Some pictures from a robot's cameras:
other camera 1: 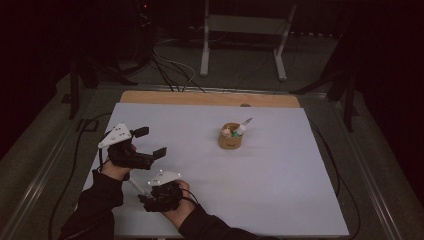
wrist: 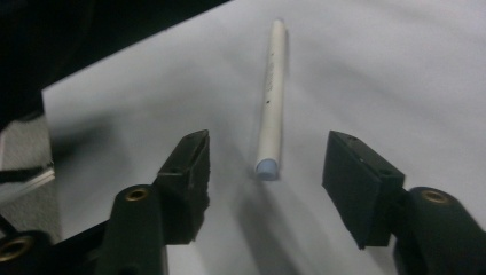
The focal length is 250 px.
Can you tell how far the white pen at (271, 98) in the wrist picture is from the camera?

~6.5 inches

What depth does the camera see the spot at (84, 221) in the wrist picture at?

~5.7 inches

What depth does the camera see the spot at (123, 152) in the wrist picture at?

~6.7 inches

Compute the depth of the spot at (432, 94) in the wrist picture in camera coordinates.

~6.1 inches

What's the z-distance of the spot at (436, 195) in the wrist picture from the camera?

~2.5 inches

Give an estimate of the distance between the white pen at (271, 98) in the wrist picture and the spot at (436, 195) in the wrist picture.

~4.5 inches

